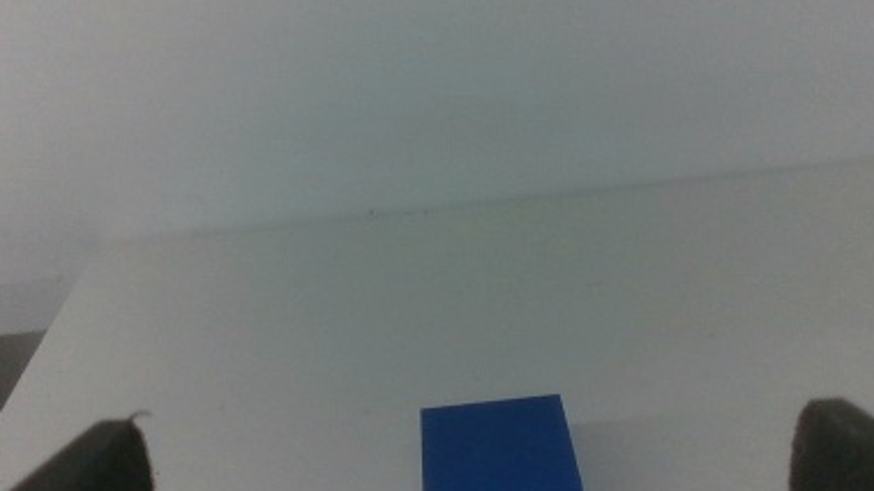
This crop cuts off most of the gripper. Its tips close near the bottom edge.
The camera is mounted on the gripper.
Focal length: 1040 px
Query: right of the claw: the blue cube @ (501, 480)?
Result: yes
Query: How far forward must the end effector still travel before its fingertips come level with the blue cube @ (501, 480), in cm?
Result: 17.0 cm
